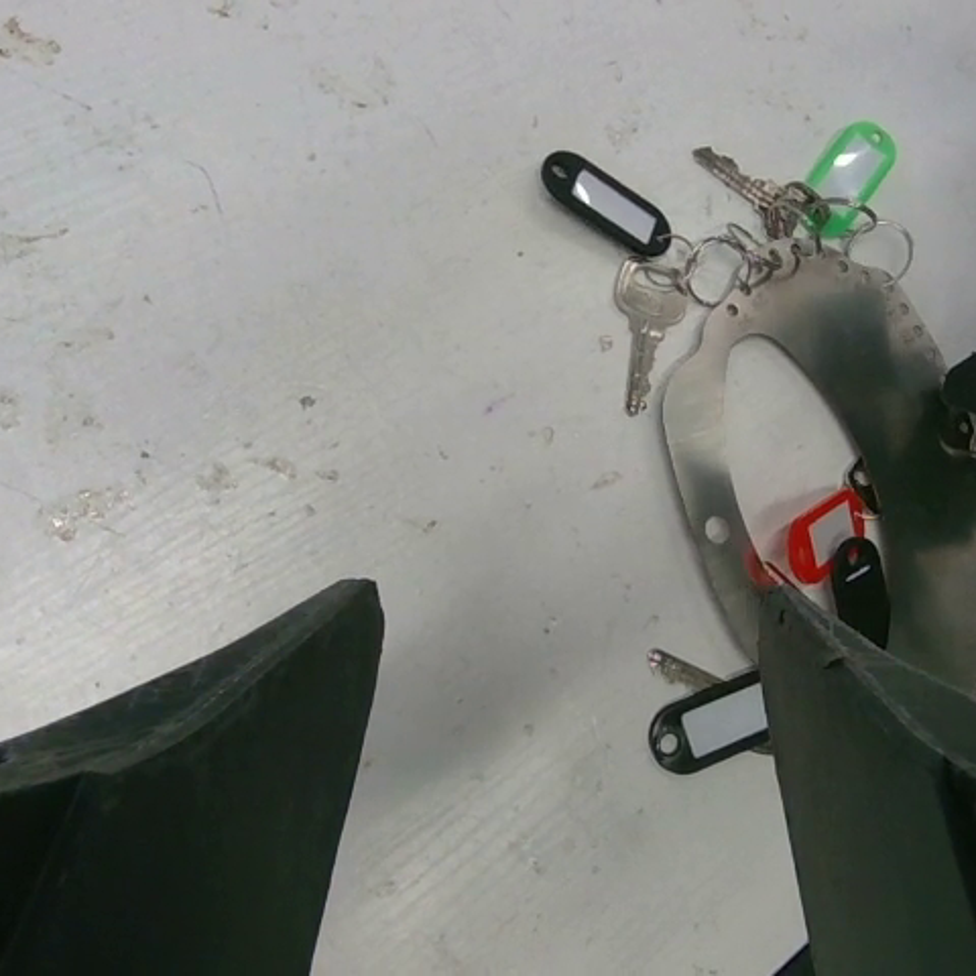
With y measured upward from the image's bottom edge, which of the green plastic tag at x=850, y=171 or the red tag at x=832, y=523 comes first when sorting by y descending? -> The green plastic tag
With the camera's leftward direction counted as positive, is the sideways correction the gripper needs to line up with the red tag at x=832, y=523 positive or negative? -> Negative
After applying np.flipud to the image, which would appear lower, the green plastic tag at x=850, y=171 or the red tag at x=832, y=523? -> The green plastic tag
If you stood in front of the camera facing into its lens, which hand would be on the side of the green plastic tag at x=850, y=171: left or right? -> Left
